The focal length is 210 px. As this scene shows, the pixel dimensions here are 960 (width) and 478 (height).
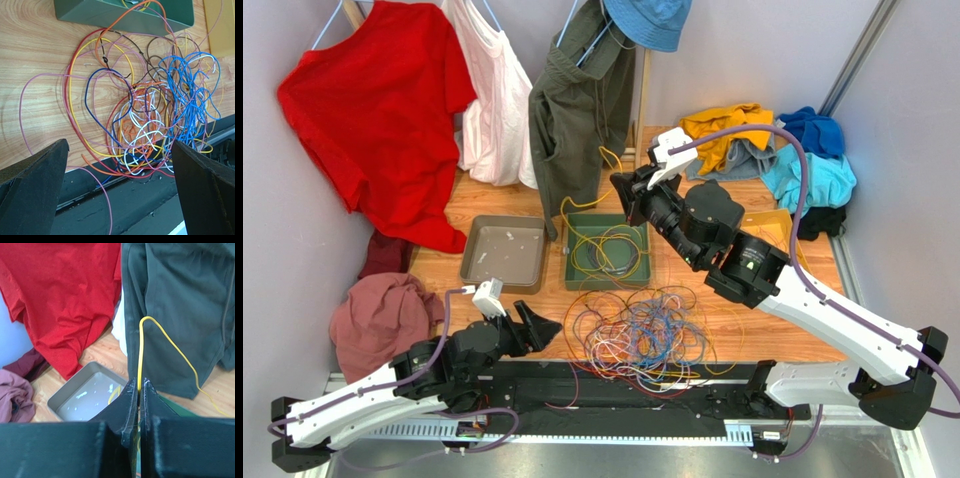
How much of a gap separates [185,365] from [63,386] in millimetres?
339

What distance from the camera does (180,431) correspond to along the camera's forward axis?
0.106 feet

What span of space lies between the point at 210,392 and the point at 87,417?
34.4 cm

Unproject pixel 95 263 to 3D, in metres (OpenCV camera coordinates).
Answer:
(-0.067, -0.295, 0.649)

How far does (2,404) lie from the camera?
596 mm

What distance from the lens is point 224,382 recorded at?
563mm

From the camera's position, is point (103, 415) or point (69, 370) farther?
point (69, 370)

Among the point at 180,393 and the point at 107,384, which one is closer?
the point at 180,393

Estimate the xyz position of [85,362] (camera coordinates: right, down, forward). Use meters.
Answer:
(-0.104, 0.006, 0.725)

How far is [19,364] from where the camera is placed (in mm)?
705

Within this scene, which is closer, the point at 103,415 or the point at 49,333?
the point at 103,415

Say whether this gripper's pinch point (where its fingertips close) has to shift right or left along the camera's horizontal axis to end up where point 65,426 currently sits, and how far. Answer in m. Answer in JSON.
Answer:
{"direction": "left", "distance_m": 0.023}

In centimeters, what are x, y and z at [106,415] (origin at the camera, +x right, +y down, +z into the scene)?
(-0.4, 2.2, 8.5)

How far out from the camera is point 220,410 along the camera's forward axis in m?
0.52

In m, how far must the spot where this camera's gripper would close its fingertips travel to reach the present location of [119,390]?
0.48

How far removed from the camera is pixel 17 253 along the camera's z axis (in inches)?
22.94

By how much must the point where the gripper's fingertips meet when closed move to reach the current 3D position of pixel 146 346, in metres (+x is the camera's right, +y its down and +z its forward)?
(0.046, -0.046, 0.279)

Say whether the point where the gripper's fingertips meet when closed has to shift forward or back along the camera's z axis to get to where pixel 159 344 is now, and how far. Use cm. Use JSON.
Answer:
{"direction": "forward", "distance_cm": 27.1}

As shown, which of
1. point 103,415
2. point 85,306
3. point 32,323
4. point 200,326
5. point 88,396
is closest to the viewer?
point 103,415

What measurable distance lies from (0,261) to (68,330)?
260 mm

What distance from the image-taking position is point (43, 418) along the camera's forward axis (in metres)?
0.62

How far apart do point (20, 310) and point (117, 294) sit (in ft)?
1.01

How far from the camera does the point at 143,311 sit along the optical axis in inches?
14.01

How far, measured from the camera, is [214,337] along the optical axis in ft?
1.57

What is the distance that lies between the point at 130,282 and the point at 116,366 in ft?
1.27

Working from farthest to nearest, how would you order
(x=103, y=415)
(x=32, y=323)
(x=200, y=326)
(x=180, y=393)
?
(x=32, y=323) → (x=180, y=393) → (x=200, y=326) → (x=103, y=415)

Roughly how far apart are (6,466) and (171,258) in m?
0.34
